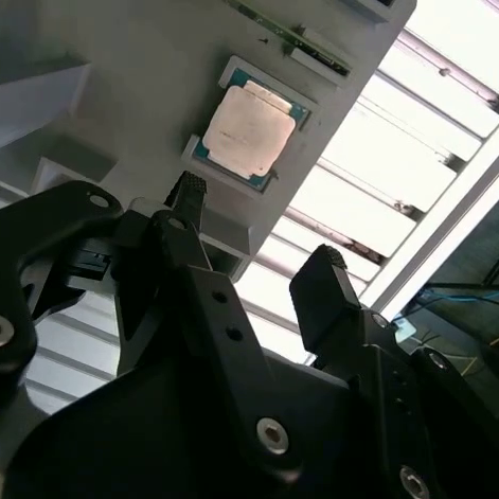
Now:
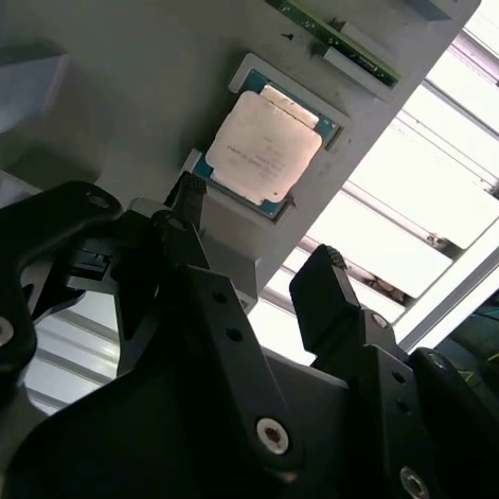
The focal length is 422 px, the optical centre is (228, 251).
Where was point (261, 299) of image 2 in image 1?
[254, 262]
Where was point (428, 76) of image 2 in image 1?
[380, 67]
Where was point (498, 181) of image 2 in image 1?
[449, 153]
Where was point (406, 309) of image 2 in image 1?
[380, 268]
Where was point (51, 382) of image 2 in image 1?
[78, 347]
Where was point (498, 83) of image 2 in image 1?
[440, 70]
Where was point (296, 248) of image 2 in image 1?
[282, 217]
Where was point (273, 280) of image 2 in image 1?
[265, 246]
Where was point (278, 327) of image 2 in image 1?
[269, 290]
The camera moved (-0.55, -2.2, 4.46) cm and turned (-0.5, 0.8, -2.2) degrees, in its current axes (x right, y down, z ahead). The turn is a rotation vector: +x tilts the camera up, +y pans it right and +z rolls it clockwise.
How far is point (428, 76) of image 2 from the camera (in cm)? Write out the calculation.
In image 1: (380, 67)
Lens distortion: small
Without the rotation = (380, 67) rotated by (0.5, -0.8, 2.2) degrees = (381, 69)
Disparity in x = 381 - 428 = -47 px
Pixels from centre = 381 - 228 = 153 px
Depth = (focal length * move right - pixels from centre * move ahead) / disparity = (422 * (-0.55) - 153 * 4.46) / (-47) = (-232.1 - 682.38) / (-47) = -914.48 / (-47) = 19.5 cm
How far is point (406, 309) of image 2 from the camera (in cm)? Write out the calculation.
In image 1: (380, 268)
Lens distortion: small
Without the rotation = (380, 268) rotated by (0.5, -0.8, 2.2) degrees = (373, 270)
Disparity in y = 270 - 309 = -39 px
Pixels from centre = 270 - 251 = 19 px
Depth = (focal length * move down - pixels from centre * move ahead) / disparity = (422 * (-2.2) - 19 * 4.46) / (-39) = (-928.4 - 84.74) / (-39) = -1013.14 / (-39) = 26.0 cm
